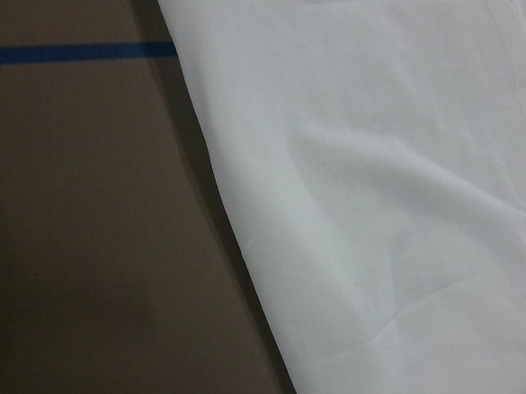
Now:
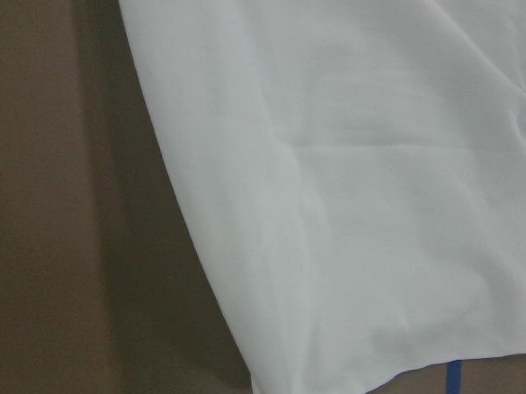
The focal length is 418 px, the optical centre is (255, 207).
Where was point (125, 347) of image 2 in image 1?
out of view
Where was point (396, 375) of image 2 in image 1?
out of view
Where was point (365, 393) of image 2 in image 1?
out of view
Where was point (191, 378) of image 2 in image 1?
out of view
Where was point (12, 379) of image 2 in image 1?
out of view
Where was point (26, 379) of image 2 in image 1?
out of view
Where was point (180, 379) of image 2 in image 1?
out of view
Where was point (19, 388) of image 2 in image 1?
out of view
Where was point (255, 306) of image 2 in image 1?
out of view
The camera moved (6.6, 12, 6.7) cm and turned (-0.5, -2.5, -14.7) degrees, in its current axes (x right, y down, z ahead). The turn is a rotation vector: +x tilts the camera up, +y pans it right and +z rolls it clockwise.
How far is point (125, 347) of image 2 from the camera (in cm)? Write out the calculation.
Same point in image 1: out of view, so can't triangulate
Depth by eye: about 18.2 cm
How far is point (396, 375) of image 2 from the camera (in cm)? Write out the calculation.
Same point in image 1: out of view, so can't triangulate
Depth by eye: about 23.0 cm
